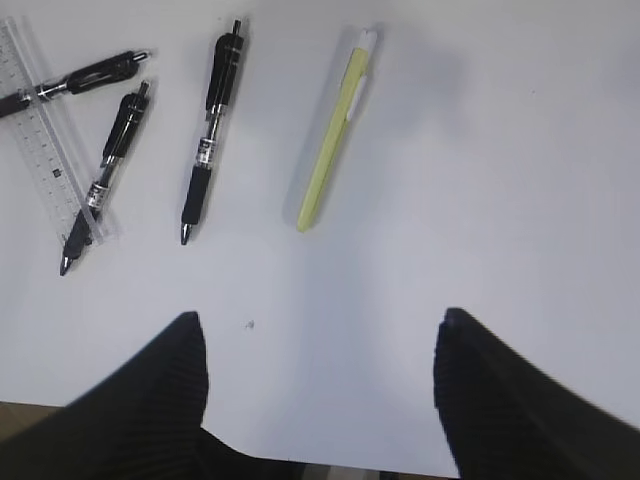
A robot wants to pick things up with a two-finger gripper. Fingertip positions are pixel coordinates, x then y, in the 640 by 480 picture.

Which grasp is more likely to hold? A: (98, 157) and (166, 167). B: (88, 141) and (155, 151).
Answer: B

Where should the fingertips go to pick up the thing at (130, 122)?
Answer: [[81, 173], [131, 188]]

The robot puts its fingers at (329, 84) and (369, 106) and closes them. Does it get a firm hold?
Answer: Yes

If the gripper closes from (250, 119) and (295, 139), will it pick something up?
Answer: No

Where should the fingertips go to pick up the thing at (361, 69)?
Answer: [[312, 127], [359, 144]]

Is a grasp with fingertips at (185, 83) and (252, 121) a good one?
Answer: Yes

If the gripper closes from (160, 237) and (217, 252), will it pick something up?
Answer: No

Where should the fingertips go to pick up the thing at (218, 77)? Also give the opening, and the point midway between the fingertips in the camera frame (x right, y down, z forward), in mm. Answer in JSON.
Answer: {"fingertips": [[188, 131], [235, 143]], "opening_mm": 33, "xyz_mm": [-71, -54, 320]}

